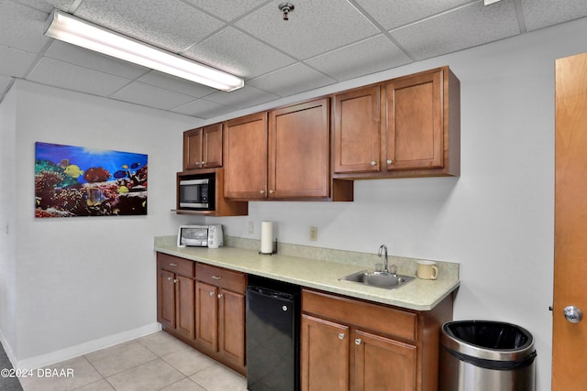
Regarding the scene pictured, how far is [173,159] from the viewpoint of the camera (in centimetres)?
383

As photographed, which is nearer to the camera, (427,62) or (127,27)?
(127,27)

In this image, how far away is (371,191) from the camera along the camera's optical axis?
262 centimetres

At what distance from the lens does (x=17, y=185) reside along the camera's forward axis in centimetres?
273

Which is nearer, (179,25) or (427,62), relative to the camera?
(179,25)

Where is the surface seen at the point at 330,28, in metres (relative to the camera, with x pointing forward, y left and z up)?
(1.94, -0.22, 1.00)

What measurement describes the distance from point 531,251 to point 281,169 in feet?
5.99

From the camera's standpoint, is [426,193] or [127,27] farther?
[426,193]

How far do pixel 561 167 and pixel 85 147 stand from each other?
3639 mm

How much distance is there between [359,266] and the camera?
2.62 meters

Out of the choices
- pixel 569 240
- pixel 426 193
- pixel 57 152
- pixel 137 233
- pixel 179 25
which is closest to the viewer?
pixel 569 240

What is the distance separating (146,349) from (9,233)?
1639 millimetres

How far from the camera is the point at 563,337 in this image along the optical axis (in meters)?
1.55

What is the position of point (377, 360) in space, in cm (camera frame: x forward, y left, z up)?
(186, -48, -95)

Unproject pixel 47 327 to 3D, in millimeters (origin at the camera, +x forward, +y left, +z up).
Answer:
(2875, 2187, -1173)

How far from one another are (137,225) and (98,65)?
168 centimetres

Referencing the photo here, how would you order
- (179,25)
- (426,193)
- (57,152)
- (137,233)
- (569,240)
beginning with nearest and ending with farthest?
(569,240) → (179,25) → (426,193) → (57,152) → (137,233)

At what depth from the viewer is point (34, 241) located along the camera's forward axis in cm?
281

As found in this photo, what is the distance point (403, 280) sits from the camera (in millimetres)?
2291

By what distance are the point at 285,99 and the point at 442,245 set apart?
6.51 feet

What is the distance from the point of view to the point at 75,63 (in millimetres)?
2418

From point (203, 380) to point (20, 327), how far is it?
5.33ft

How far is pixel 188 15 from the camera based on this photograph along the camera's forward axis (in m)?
1.79
